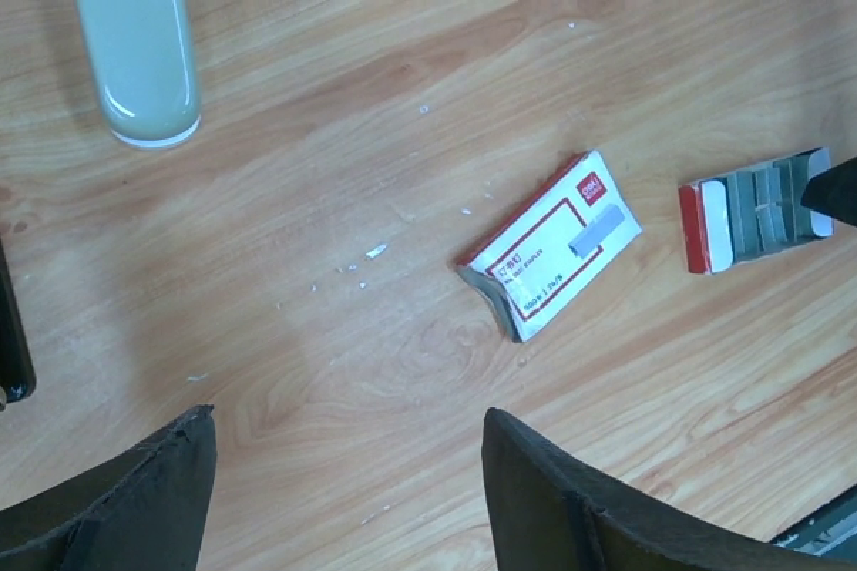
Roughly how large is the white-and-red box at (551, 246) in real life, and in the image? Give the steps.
Real size ~ 6.6 cm
Edges: (490, 302), (617, 188)
Size in pixels = sqrt((617 - 490)**2 + (302 - 188)**2) = 171 px
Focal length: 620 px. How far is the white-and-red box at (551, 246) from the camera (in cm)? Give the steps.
Distance from the camera = focal length * real size / size in pixels = 620 * 6.6 / 171 = 23.9 cm
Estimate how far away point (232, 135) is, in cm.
20.8
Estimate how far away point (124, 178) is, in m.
0.201
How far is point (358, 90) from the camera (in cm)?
21.7
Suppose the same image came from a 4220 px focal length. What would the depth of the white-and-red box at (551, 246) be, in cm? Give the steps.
Distance from the camera = focal length * real size / size in pixels = 4220 * 6.6 / 171 = 162.9 cm
